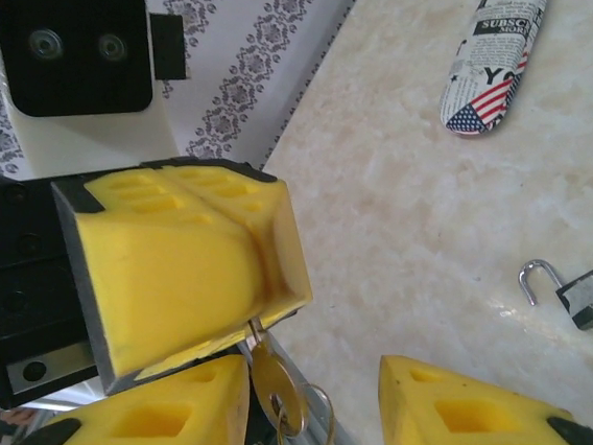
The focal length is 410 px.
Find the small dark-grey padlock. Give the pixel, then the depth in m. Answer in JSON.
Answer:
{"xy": [591, 298], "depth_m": 0.247}

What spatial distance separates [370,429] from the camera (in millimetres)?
346

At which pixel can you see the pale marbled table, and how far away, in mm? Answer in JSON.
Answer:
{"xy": [416, 195], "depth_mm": 407}

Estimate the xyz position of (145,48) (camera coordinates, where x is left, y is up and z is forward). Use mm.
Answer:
(50, 58, 137)

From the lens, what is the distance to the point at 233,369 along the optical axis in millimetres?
83

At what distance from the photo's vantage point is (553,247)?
11.32 inches

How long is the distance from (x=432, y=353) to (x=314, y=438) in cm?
14.7

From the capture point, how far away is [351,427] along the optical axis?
36.1cm

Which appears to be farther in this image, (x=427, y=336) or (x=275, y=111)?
(x=275, y=111)

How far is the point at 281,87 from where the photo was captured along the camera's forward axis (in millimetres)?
742

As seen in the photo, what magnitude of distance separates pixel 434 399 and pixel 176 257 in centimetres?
5.2

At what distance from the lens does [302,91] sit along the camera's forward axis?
0.76 metres

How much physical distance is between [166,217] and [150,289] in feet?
0.05

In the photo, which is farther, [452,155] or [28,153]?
[452,155]

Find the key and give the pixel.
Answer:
[261, 368]

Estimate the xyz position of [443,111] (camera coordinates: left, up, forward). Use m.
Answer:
(-0.138, 0.105, 0.381)

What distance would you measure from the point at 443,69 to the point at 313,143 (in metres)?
0.21

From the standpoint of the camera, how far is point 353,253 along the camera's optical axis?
0.45 metres

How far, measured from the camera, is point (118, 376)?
82mm
